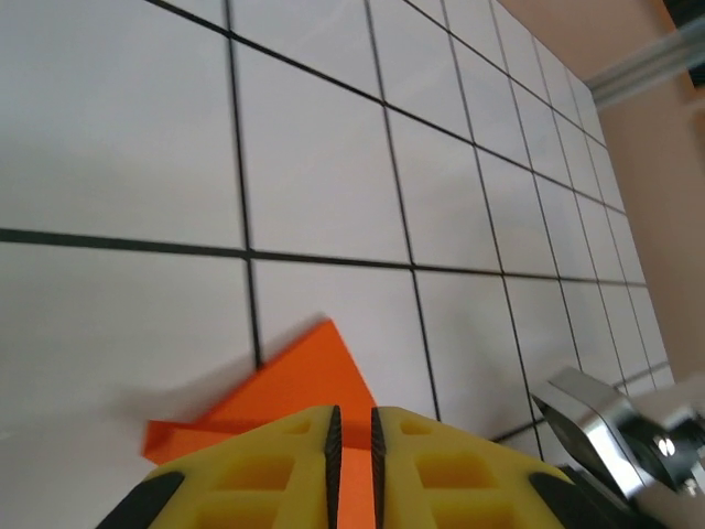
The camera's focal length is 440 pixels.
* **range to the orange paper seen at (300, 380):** 16.8 centimetres
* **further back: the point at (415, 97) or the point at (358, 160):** the point at (415, 97)
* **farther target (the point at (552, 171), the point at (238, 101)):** the point at (552, 171)
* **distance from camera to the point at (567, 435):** 19.2 centimetres
